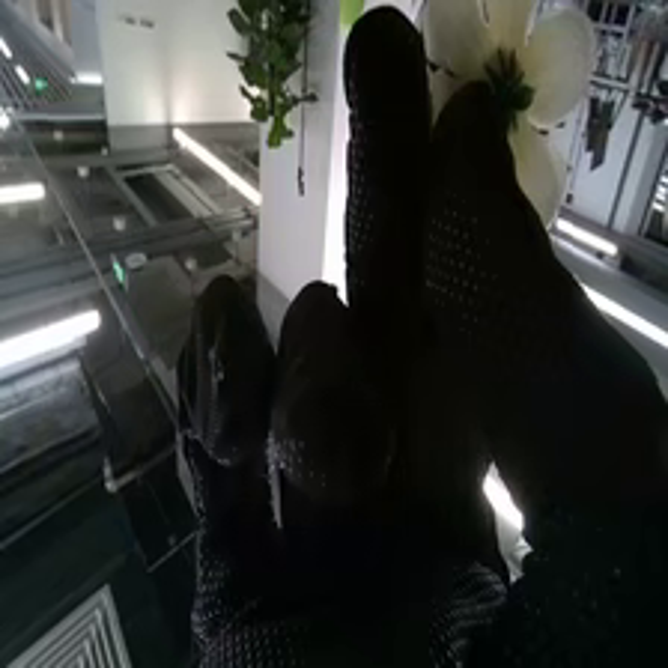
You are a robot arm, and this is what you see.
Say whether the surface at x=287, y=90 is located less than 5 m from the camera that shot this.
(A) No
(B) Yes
B
